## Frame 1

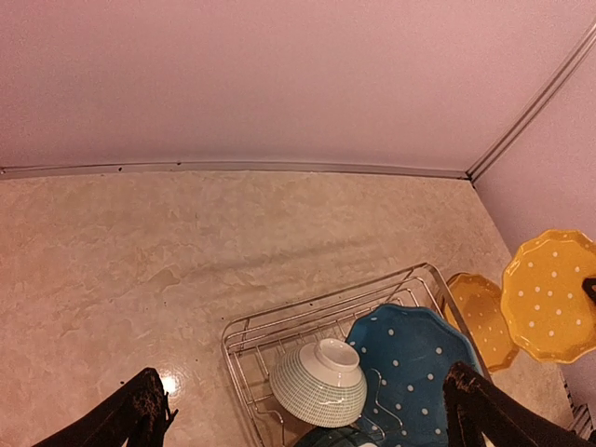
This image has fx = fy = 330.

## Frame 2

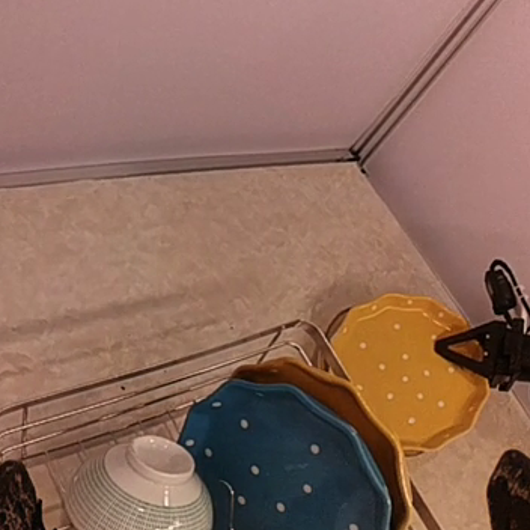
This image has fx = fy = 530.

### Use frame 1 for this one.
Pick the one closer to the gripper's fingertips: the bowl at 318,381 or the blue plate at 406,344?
the bowl

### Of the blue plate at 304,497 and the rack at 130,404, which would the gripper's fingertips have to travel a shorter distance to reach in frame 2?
the blue plate

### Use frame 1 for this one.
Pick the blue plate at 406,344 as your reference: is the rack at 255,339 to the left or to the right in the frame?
left

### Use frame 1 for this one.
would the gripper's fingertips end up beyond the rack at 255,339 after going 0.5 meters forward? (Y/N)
Y

